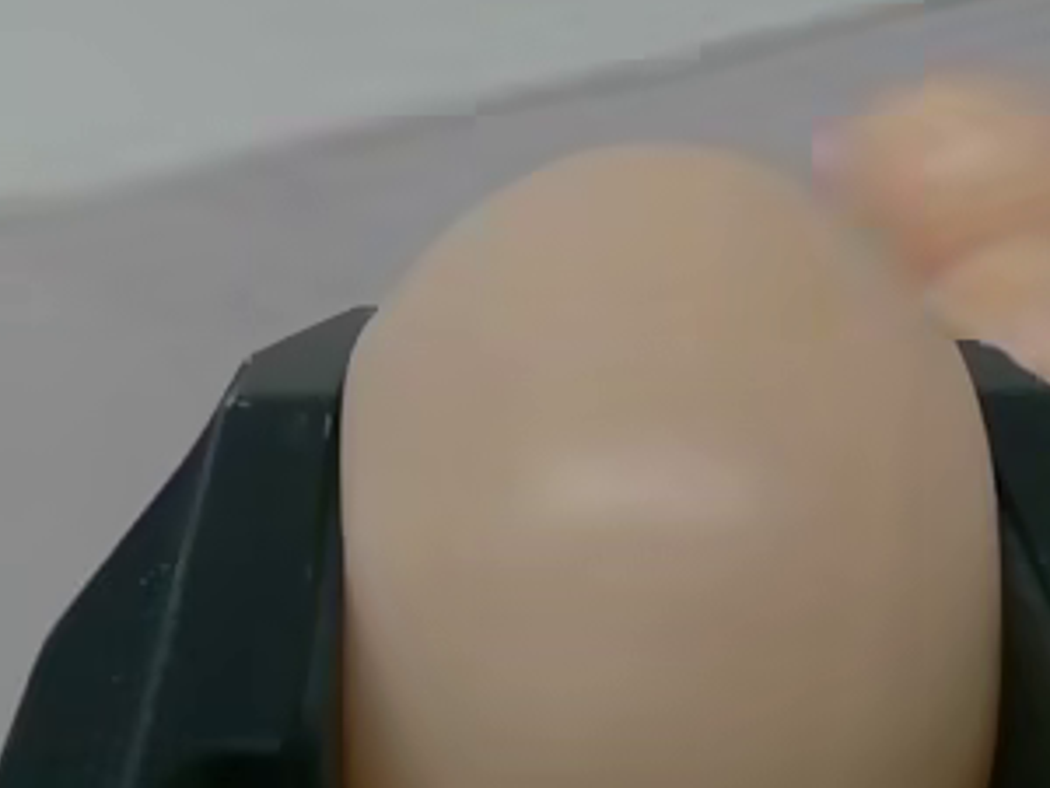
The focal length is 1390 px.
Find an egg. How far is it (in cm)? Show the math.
Position in the image: (673, 509)
Opposite edges: (348, 584), (995, 584)
Apparent span = 995 - 348 = 647 px
True span ≈ 3.2 cm
Depth = focal length * true span / apparent span = 1390 * 3.2 / 647 = 6.9 cm
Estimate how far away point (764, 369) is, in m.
0.068
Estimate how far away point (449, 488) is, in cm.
6.7
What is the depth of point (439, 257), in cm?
8.0
